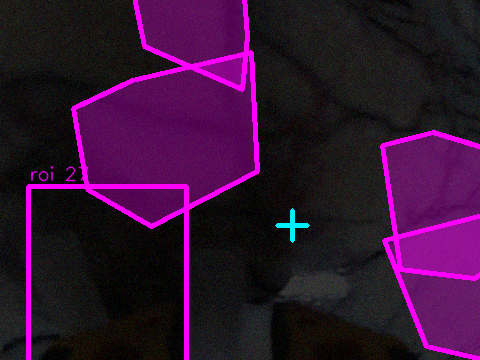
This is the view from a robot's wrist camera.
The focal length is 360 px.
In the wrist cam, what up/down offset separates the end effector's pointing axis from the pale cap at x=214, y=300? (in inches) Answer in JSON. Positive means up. {"up_in": 0.4}
